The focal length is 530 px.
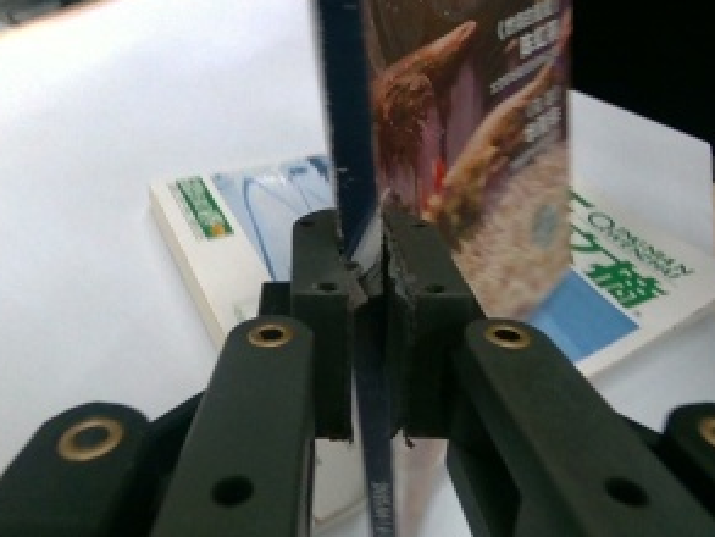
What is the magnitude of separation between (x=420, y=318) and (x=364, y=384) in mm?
23

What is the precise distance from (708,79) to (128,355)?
43.41 inches

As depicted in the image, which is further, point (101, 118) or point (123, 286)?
point (101, 118)

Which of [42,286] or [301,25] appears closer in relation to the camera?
[42,286]

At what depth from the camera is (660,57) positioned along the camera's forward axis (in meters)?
0.984

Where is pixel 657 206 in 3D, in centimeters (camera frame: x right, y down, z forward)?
(21.2, -4.4, 38.7)

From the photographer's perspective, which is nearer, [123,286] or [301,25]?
[123,286]

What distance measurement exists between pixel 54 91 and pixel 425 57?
0.299 meters

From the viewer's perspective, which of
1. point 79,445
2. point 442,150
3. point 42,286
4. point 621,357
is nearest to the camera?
point 79,445

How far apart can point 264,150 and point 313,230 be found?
24.3cm

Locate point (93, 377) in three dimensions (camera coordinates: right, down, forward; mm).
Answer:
(-108, 44, 209)

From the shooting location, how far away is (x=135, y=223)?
270mm

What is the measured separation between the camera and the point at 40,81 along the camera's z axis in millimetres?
339

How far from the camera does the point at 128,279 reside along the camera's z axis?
0.245 metres

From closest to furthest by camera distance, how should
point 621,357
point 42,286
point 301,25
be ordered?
point 42,286
point 621,357
point 301,25

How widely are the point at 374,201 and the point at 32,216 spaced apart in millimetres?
240

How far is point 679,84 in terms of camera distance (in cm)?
99.5

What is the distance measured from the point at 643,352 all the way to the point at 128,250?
0.270 m

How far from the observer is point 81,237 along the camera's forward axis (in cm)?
25.6

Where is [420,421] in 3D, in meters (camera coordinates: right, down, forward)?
(0.010, 0.025, 0.089)

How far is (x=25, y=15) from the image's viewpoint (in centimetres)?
163.7

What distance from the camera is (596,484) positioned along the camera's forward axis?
5.3 centimetres

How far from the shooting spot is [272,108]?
37.1cm
